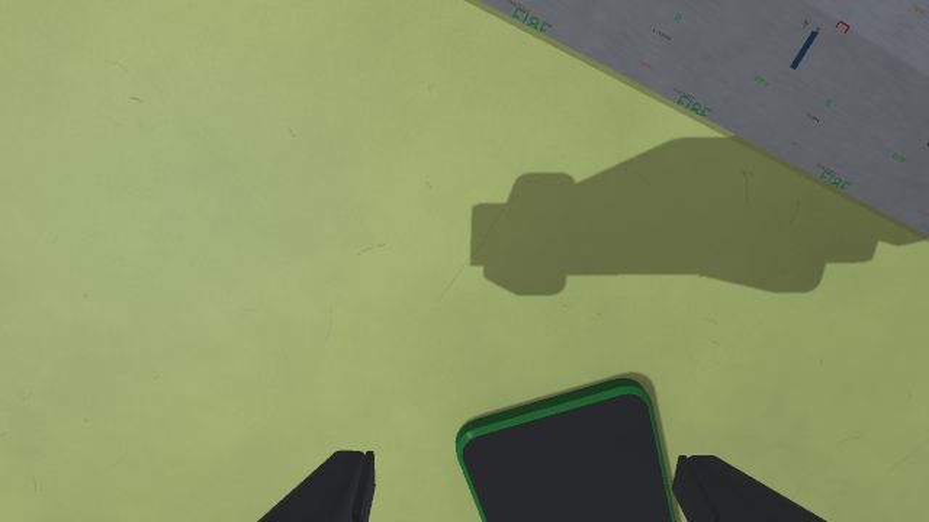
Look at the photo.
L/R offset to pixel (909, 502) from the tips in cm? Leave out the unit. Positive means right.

17.0

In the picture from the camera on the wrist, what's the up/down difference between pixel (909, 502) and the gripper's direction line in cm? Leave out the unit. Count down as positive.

9.2

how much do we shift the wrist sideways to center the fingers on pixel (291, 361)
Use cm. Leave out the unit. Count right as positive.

-6.9

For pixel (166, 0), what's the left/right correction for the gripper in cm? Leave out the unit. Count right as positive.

-8.8

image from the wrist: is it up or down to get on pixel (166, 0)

up

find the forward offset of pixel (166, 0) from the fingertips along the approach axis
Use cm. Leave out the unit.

6.8

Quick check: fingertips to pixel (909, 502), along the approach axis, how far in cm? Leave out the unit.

7.9

